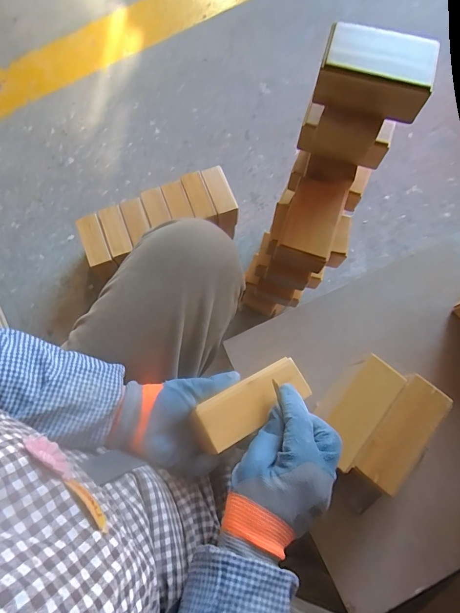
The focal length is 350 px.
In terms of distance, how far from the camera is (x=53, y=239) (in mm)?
927

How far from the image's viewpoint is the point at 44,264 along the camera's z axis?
0.908 m

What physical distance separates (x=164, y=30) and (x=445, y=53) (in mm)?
918

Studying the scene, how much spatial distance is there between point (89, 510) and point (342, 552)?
340mm

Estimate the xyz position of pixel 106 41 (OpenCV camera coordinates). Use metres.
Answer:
(-0.425, -0.912, 1.187)

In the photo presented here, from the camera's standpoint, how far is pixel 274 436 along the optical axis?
1.068 ft

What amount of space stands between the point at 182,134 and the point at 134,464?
96.7 cm

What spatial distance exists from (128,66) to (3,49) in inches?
21.31

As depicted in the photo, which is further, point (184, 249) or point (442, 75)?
point (442, 75)

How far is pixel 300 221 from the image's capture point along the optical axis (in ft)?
1.705

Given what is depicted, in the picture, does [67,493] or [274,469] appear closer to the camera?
[67,493]

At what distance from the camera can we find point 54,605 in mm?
154

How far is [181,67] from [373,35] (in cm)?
92.9

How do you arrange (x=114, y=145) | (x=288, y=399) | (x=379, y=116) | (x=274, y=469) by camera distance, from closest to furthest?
(x=274, y=469) < (x=288, y=399) < (x=379, y=116) < (x=114, y=145)

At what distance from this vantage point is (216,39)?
44.89 inches

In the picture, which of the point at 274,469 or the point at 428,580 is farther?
the point at 428,580

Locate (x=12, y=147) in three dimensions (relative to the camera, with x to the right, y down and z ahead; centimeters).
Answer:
(-62.9, -46.2, 100.2)

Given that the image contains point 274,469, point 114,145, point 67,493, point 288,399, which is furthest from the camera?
point 114,145

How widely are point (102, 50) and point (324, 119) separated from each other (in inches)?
44.11

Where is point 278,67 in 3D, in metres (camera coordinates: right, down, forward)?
(0.152, -0.751, 1.084)

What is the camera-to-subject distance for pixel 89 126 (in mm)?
1049

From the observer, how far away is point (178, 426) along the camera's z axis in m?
0.381

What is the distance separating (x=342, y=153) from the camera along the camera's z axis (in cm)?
48.7
